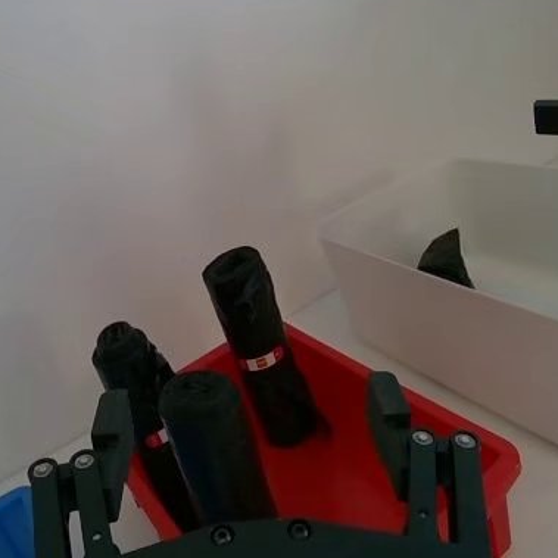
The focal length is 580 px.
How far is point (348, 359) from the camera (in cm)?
42.2
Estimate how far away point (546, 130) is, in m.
0.322
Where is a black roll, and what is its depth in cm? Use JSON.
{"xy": [237, 277], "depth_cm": 39.2}
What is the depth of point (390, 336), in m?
0.489
